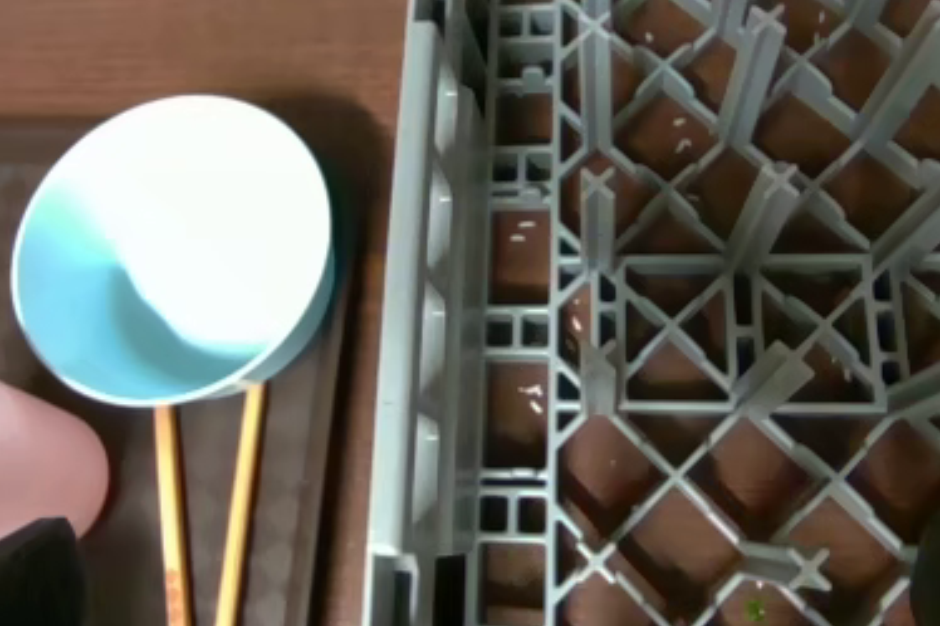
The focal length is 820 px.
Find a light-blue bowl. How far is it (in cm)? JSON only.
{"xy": [174, 247], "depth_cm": 33.8}
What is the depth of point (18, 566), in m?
0.09
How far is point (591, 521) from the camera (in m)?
0.30
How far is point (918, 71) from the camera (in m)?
0.27
